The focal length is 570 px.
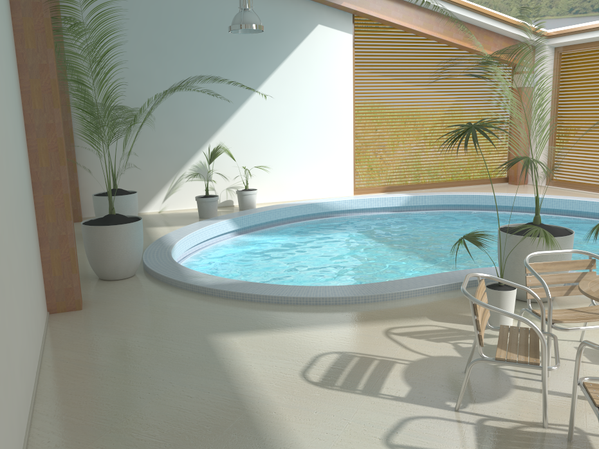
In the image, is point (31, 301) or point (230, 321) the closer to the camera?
point (31, 301)

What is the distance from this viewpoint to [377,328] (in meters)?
4.74

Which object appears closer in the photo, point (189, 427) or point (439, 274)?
point (189, 427)

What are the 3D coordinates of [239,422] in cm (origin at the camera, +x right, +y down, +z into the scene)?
(-35, 117, 333)

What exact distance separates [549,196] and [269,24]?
20.5 ft

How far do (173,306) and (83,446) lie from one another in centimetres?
232

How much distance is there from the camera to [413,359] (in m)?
4.12

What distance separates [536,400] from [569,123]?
1063cm

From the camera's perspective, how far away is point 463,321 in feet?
15.8

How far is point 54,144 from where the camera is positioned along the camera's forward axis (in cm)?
505

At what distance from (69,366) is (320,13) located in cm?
895

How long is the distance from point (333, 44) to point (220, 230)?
4667 mm

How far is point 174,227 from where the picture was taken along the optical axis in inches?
364

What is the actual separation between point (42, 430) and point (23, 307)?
822 millimetres

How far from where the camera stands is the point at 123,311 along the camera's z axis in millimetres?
5317

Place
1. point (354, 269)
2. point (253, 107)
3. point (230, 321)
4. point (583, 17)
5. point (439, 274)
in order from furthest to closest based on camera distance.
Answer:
point (583, 17), point (253, 107), point (354, 269), point (439, 274), point (230, 321)

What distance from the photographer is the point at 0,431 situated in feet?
8.28

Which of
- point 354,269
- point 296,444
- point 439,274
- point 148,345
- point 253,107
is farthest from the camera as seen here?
point 253,107

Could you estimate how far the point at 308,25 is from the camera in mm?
11114

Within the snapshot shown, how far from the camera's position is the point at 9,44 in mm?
4420

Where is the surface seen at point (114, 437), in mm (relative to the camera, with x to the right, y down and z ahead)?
(-1047, 1206, 3215)

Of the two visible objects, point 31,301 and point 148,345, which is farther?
point 148,345

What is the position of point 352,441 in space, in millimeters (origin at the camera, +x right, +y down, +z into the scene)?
(293, 1191, 3115)
